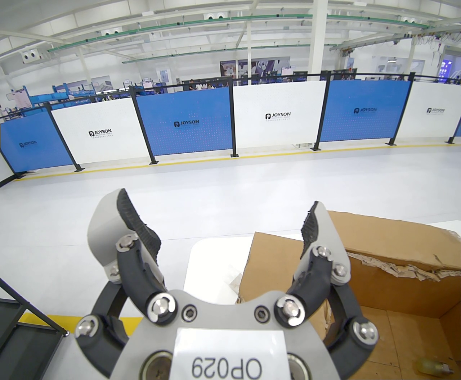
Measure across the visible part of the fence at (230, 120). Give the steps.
True size ≈ 112.4 cm
Edges: (227, 78), (233, 156)
Size in pixels = √((233 − 227)² + (156 − 78)²) = 78 px
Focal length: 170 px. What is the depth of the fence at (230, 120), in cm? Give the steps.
Distance = focal length × true size / size in pixels = 170 × 112.4 / 78 = 245.0 cm
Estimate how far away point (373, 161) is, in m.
2.447
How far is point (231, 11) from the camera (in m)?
6.001
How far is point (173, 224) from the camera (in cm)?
156.4
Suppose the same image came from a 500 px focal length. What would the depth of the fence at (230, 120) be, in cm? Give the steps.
Distance = focal length × true size / size in pixels = 500 × 112.4 / 78 = 720.5 cm
